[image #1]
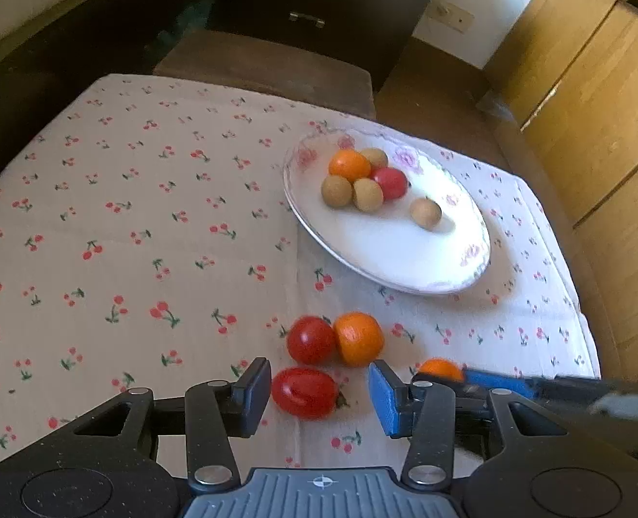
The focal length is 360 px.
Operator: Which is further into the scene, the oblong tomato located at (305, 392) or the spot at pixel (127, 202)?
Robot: spot at pixel (127, 202)
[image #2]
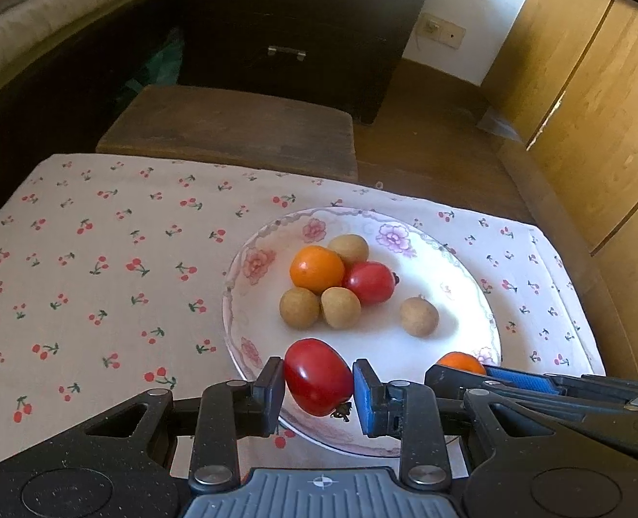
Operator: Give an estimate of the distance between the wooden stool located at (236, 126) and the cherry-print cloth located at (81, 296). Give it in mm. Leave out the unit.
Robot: 248
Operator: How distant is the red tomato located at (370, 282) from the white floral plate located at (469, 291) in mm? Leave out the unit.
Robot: 81
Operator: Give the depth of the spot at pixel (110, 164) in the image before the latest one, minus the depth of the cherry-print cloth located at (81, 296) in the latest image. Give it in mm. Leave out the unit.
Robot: 46
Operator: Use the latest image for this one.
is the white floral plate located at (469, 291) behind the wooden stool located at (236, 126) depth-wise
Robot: no
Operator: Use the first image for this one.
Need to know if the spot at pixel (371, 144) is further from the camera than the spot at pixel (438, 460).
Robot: yes
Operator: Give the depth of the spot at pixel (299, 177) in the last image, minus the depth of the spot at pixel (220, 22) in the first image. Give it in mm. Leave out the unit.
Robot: -463
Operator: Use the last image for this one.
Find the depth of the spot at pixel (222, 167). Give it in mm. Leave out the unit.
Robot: 323
